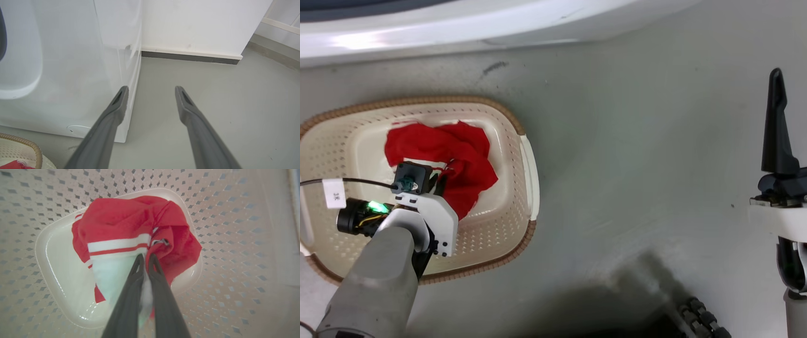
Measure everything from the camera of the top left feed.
Operator: What depth would a depth sensor at the camera report for the washing machine at pixel [69, 57]?
Robot: Roughly 16.2 centimetres
Operator: How much distance separates the camera from the spot at pixel [215, 75]?
Robot: Roughly 74.7 centimetres
Operator: How far is the spot at pixel [245, 8] from where the picture was taken?
Robot: Roughly 59.9 centimetres
Operator: What's the depth to the spot at pixel [52, 130]?
Robot: Roughly 37.5 centimetres
Operator: distance from camera to the spot at pixel [63, 100]?
Robot: Roughly 24.0 centimetres
